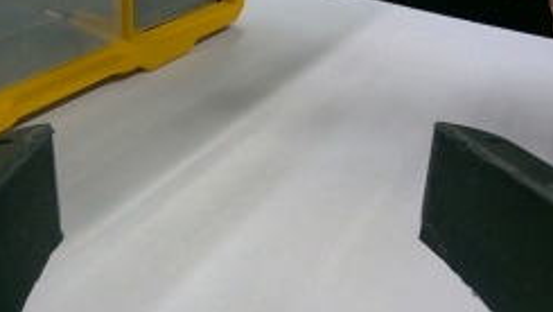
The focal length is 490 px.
Question: What's the depth to the spot at pixel (x=384, y=21)?
Answer: 508 mm

Question: What's the depth to the spot at pixel (x=53, y=120)?
Answer: 281 mm

Question: What's the depth to the spot at pixel (x=296, y=206)?
Answer: 261 mm

